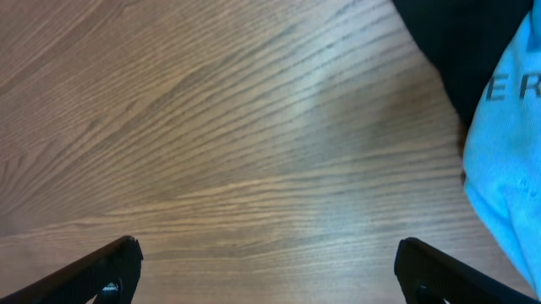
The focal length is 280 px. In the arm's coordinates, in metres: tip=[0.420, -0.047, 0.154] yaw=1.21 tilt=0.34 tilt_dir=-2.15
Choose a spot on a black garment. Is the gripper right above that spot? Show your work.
Black garment: pixel (462, 29)
Spot straight below the gripper: (328, 130)
Error right in the image ≈ 0.079 m
Error up in the image ≈ 0.078 m
Image right, in the arm's axes = (cos(yaw), sin(yaw)) = (cos(1.21), sin(1.21)) = (0.353, 0.936)
Image up, in the arm's axes = (-sin(yaw), cos(yaw)) = (-0.936, 0.353)
Move = error right × image right + error up × image up = 0.079 × (0.353, 0.936) + 0.078 × (-0.936, 0.353) = (-0.045, 0.101) m
Goal = tip + move = (0.420, -0.047) + (-0.045, 0.101) = (0.375, 0.054) m
Length of the move = √((-0.045)² + 0.101²) = 0.111 m
Lined up (within 0.02 m)? 0.111 ≥ 0.02, so no
